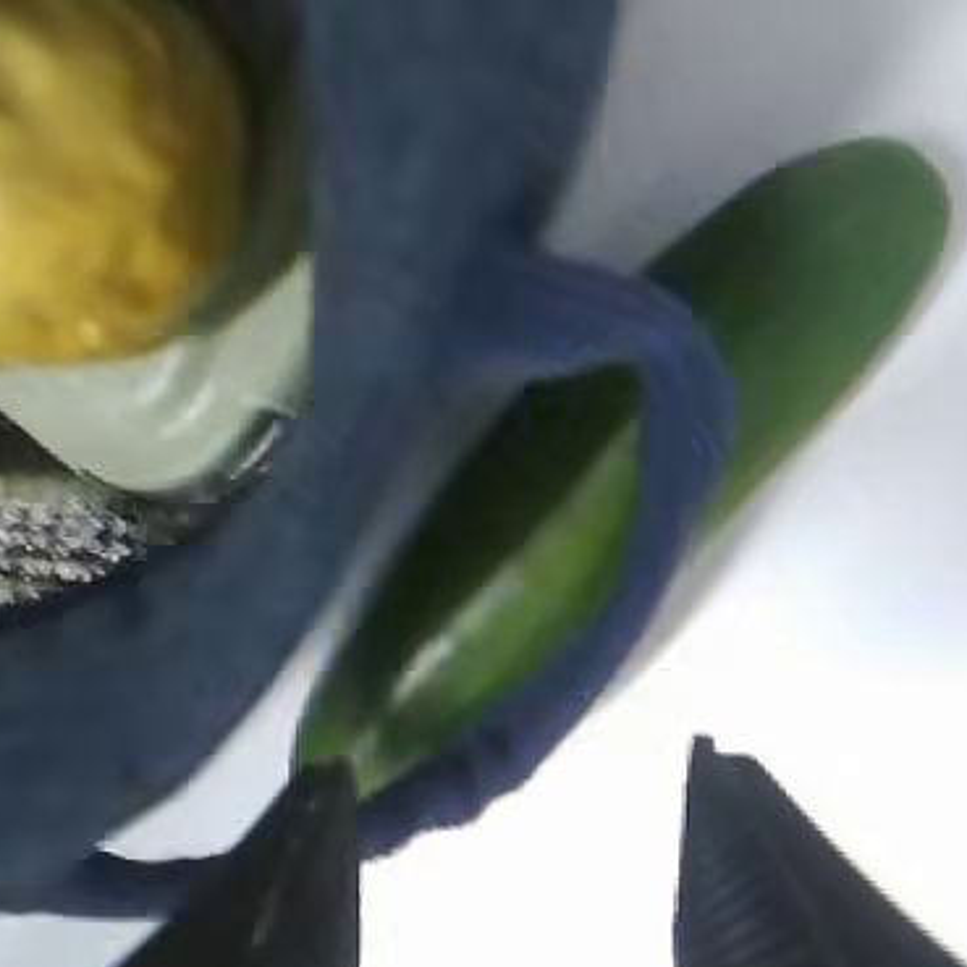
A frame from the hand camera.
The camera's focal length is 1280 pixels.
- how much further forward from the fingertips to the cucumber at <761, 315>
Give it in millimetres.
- about 137 mm
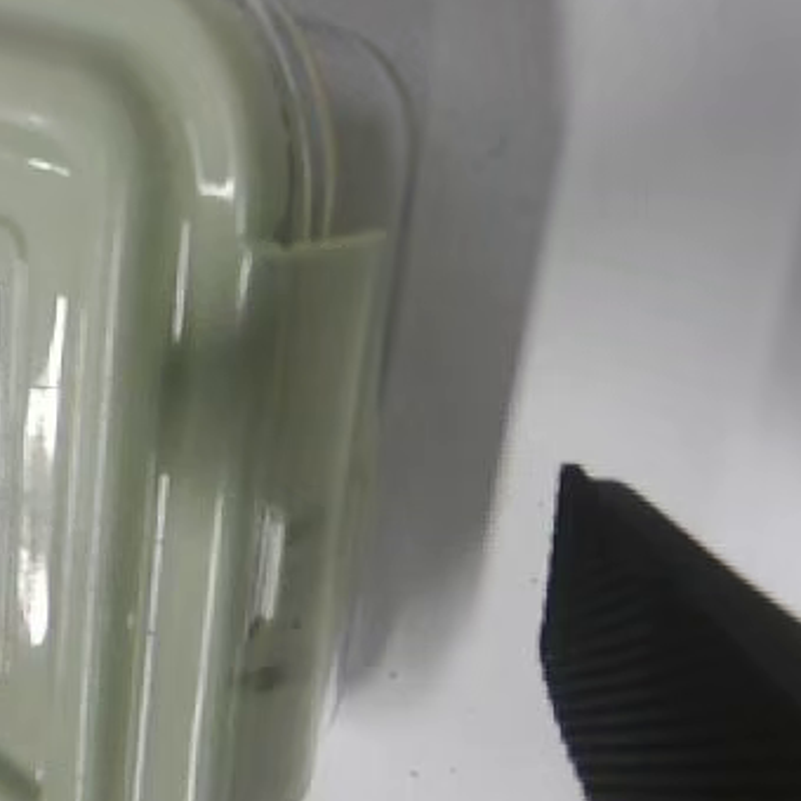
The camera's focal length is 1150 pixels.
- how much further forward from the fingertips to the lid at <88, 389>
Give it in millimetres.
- about 34 mm
